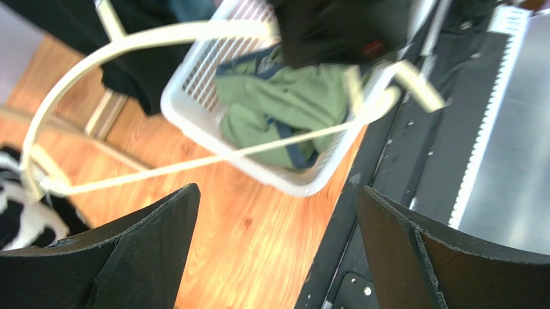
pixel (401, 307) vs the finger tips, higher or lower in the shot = Lower.
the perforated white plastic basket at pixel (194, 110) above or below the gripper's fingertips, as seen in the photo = Above.
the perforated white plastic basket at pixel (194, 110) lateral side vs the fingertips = Left.
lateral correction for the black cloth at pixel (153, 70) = Left.
